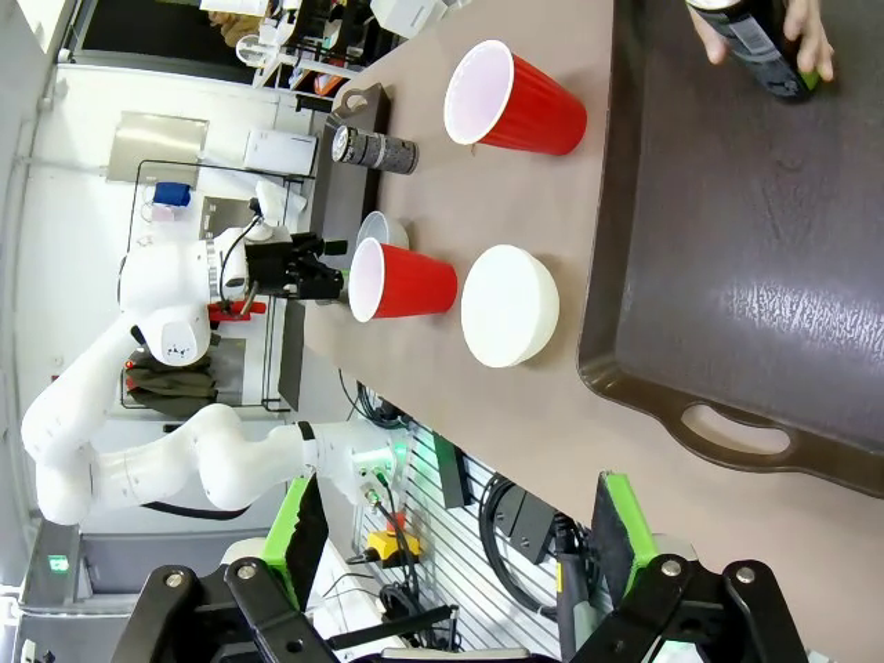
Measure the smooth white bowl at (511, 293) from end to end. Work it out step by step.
Actual size ~ 10.5 cm
Edge pixels: (510, 246), (510, 365)
Apparent size = 365 - 246 = 119 px
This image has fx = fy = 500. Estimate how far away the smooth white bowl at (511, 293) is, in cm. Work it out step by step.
Distance from the camera = focal length * actual size / apparent size = 500 * 10.5 / 119 = 44.1 cm
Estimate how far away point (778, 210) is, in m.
0.273
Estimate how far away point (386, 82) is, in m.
0.799
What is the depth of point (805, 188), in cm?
25.4
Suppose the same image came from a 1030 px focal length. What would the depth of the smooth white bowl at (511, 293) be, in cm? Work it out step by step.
Distance from the camera = focal length * actual size / apparent size = 1030 * 10.5 / 119 = 90.9 cm
